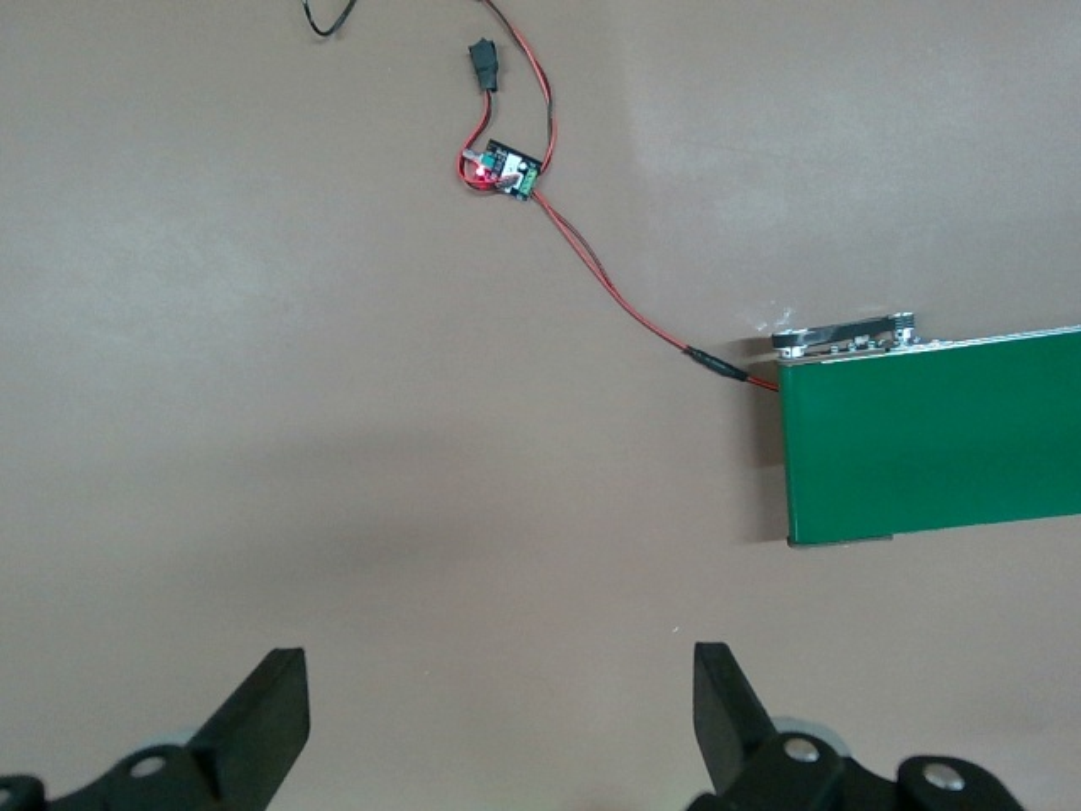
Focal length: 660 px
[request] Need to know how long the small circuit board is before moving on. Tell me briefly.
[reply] Looks like 5.1 centimeters.
